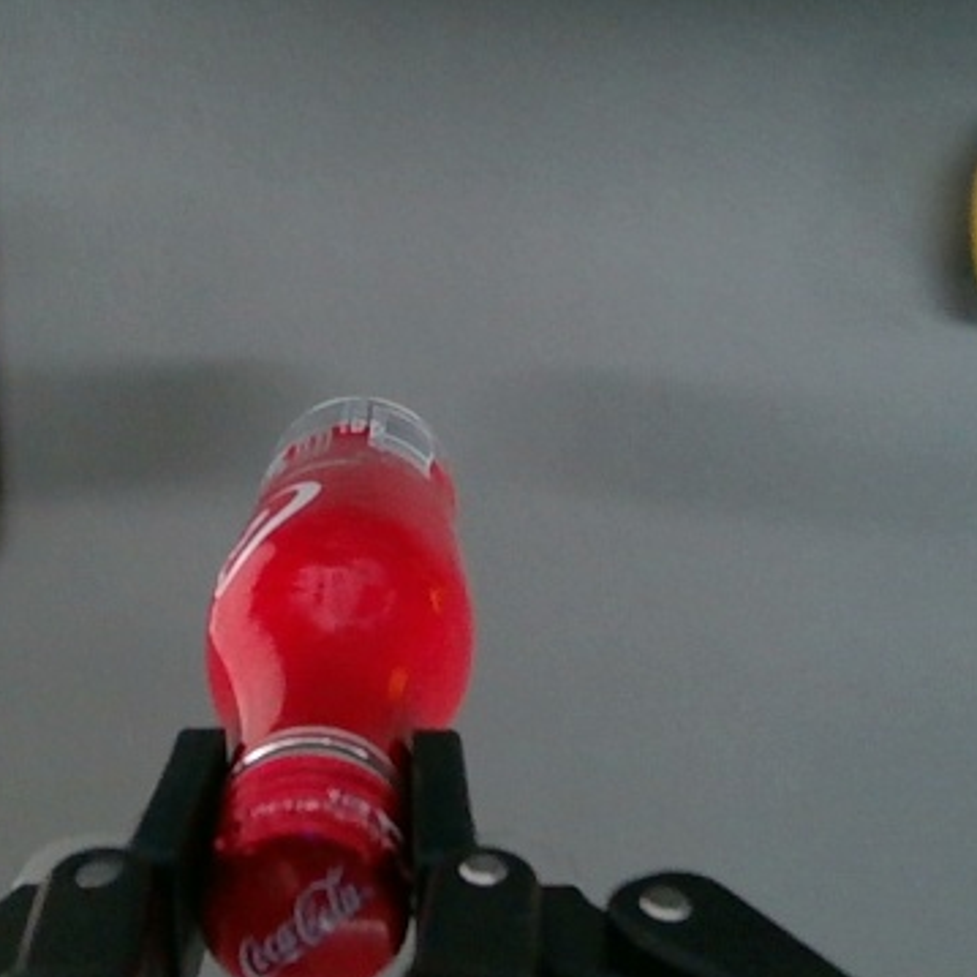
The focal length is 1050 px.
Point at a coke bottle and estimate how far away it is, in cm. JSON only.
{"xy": [333, 591], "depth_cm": 17.2}
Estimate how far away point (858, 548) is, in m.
0.47
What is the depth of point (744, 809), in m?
0.52
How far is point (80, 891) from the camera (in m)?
0.10
